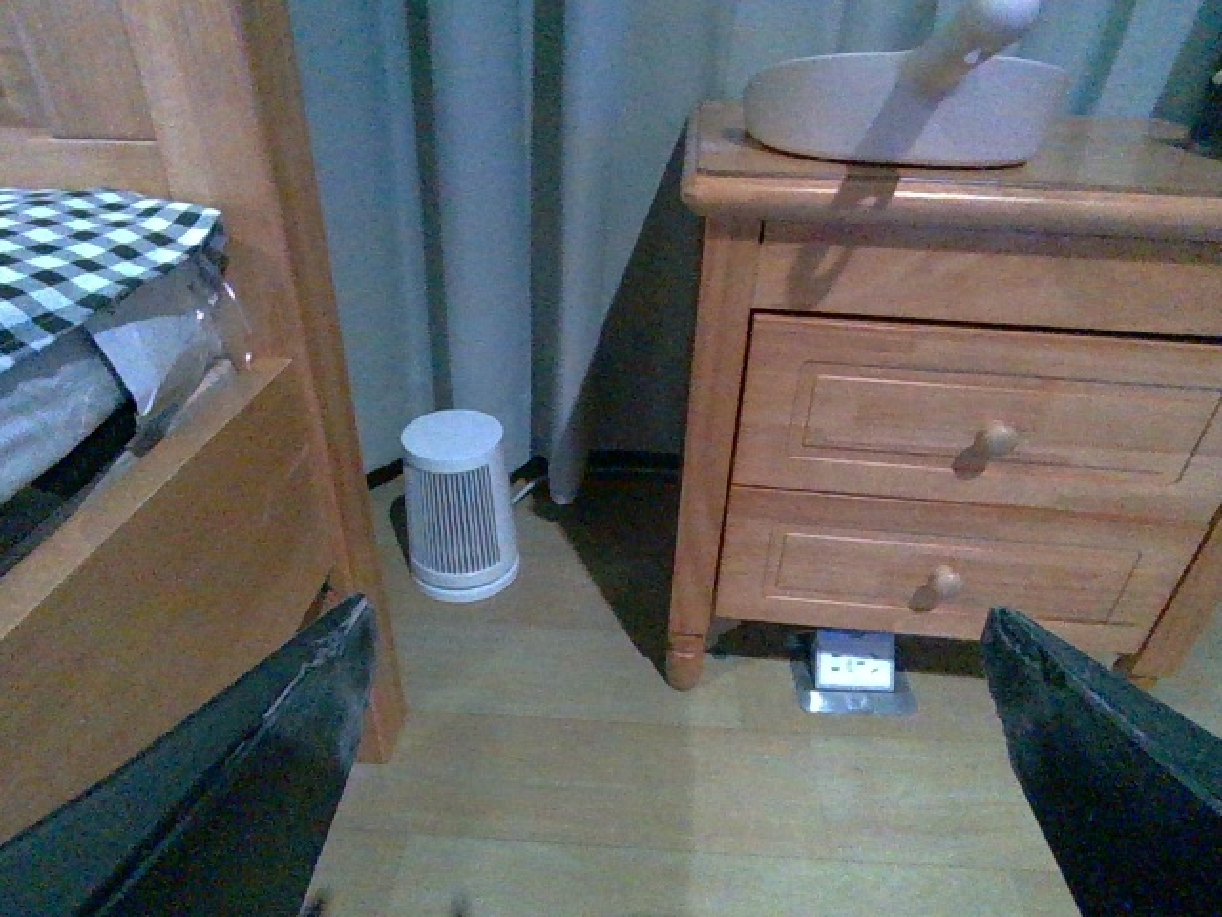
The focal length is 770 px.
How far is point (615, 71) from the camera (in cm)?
73.7
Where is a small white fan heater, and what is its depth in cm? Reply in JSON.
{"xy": [461, 505], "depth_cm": 83.0}
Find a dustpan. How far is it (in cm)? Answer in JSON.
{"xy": [911, 100], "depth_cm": 48.2}
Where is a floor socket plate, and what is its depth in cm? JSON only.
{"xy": [854, 669], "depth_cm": 73.5}
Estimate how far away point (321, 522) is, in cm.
51.8
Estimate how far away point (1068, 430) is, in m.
0.55
